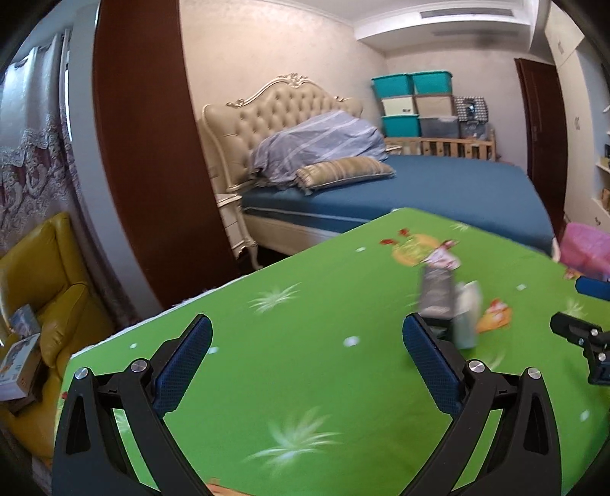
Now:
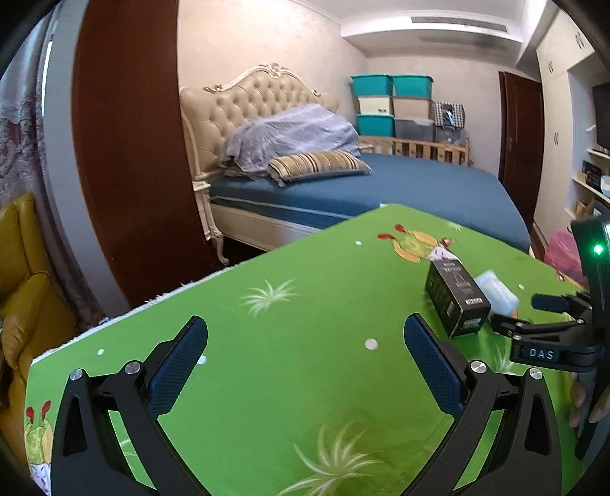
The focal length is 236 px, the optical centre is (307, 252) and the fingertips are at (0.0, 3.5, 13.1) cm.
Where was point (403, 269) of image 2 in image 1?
[399, 273]
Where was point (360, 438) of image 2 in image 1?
[327, 420]
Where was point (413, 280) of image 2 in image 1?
[406, 283]
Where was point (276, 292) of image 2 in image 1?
[281, 295]
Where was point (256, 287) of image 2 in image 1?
[264, 291]
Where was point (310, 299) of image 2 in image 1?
[309, 300]
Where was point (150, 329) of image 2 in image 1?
[174, 328]
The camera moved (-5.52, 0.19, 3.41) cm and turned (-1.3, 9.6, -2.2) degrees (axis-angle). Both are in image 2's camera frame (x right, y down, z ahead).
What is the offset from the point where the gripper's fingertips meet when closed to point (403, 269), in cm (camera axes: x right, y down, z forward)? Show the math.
Match in image 1: (399, 273)
Lens distortion: small
Corrected for the turn = (399, 273) rotated by (1.3, -9.6, 2.2) degrees = (355, 269)
Shift in x = 355 - 403 = -48 px
Pixels from centre = 355 - 307 = 48 px
Depth = (focal length * move right - pixels from centre * move ahead) / shift = (236 * (-5.52) - 48 * 3.41) / (-48) = (-1302.72 - 163.68) / (-48) = -1466.4 / (-48) = 30.6 cm
Right of the camera ~ 13.4 cm
Down from the camera ~ 2.4 cm
Offset = (right, down, depth) - fingertips = (13.4, 2.4, 30.6) - (0.0, 3.5, 13.1) = (13.4, -1.1, 17.5) cm
Between the fingers? no
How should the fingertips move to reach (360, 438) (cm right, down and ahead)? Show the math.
Match in image 1: (327, 420)
Lens distortion: too large to triangulate
Estimated depth ~ 12.6 cm
Right of the camera ~ 3.8 cm
Down from the camera ~ 13.2 cm
Offset = (right, down, depth) - fingertips = (3.8, 13.2, 12.6) - (0.0, 3.5, 13.1) = (3.8, 9.7, -0.5) cm
Between the fingers? no
